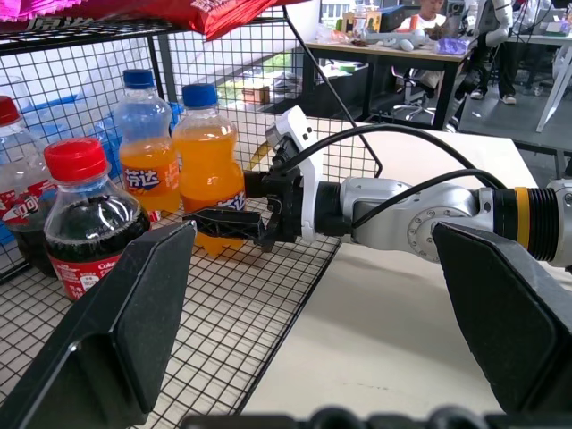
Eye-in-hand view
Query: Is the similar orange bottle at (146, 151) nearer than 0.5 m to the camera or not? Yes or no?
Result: Yes.
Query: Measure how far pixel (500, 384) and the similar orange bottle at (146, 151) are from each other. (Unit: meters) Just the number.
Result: 0.364
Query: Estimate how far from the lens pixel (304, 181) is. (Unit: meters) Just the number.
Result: 0.296
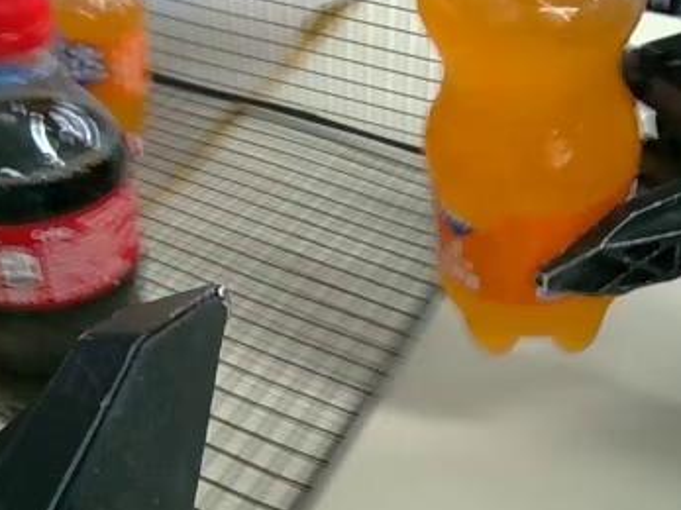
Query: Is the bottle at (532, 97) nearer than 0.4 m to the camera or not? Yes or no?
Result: Yes.
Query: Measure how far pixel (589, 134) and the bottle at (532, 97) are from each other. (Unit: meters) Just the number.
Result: 0.019
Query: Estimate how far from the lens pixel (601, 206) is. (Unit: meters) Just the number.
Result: 0.211
